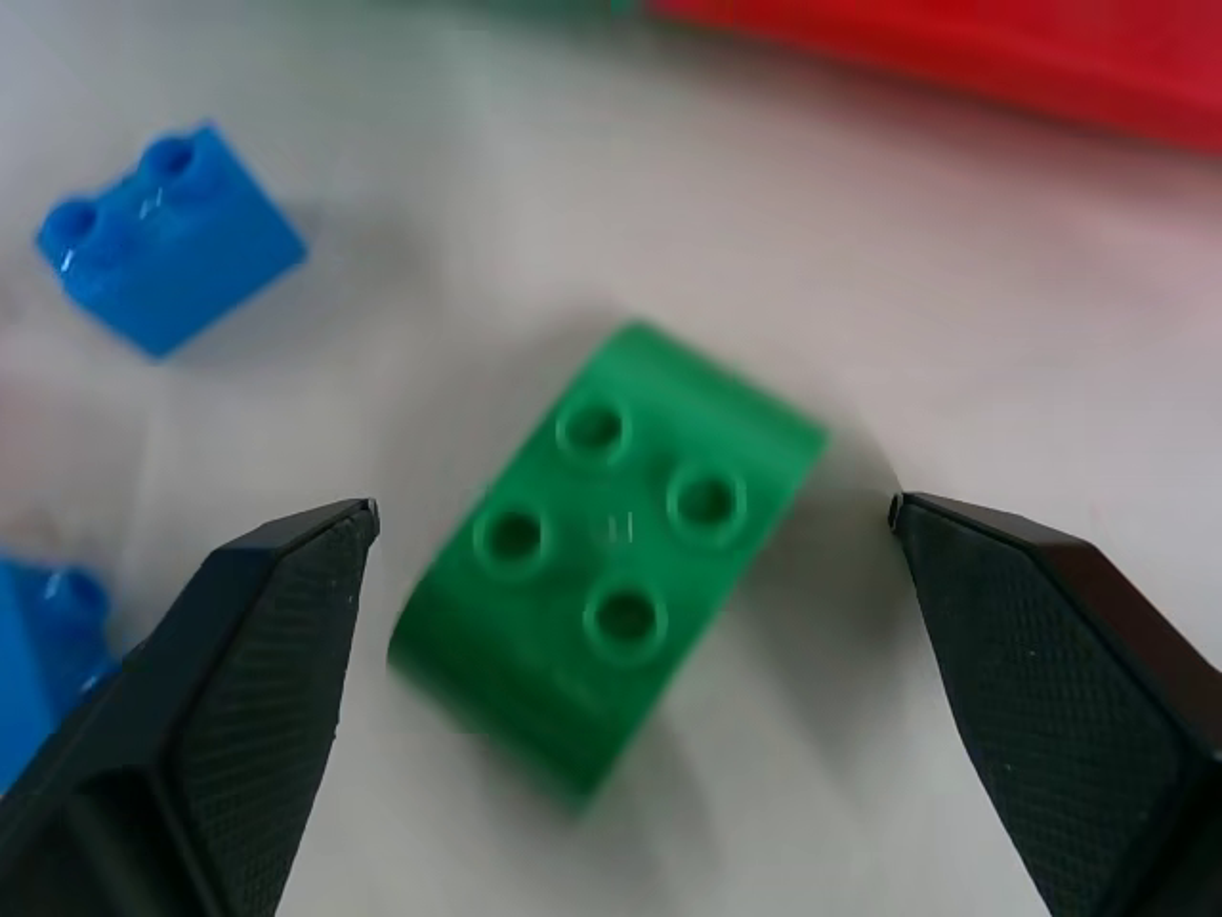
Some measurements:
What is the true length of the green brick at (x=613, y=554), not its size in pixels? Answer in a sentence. The longest visible dimension of the green brick at (x=613, y=554) is 0.059 metres.
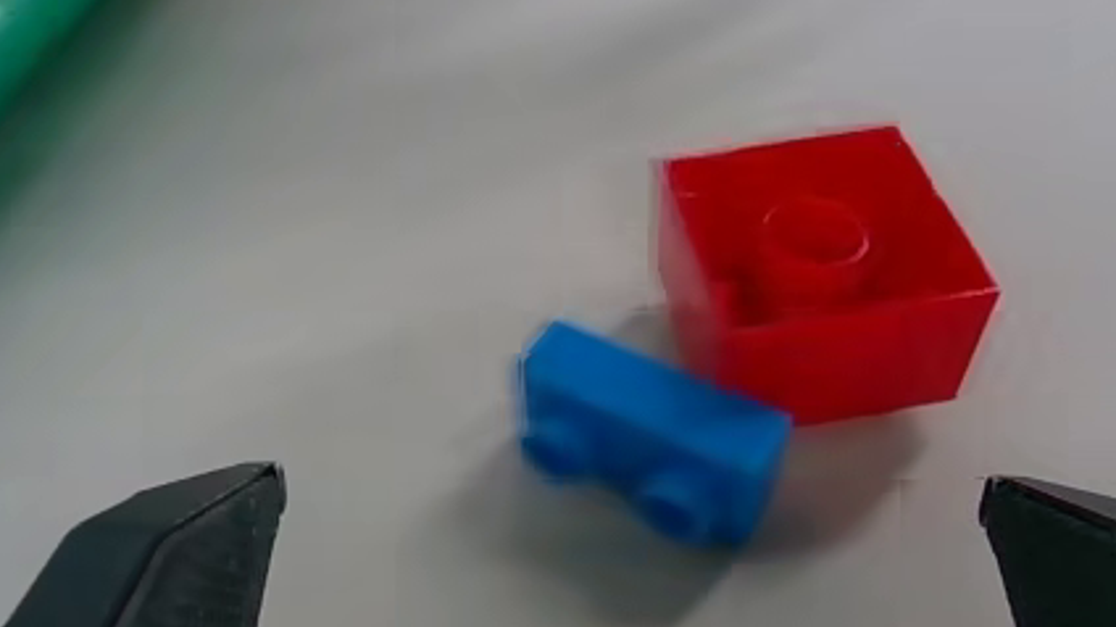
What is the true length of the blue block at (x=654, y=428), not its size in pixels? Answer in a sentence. The longest visible dimension of the blue block at (x=654, y=428) is 0.032 metres.
